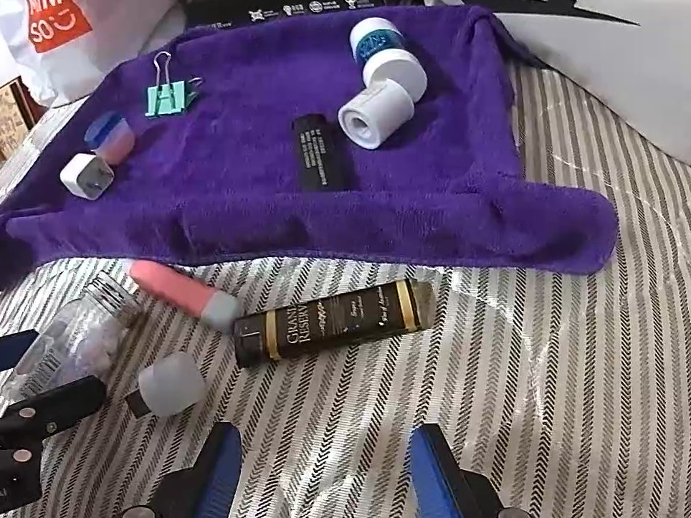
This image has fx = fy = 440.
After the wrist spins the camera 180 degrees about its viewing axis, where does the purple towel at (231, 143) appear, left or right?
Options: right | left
right

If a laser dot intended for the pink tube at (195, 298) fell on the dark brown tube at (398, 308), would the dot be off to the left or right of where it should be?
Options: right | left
right

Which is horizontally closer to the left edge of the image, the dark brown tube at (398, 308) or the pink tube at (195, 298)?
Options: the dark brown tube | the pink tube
the pink tube

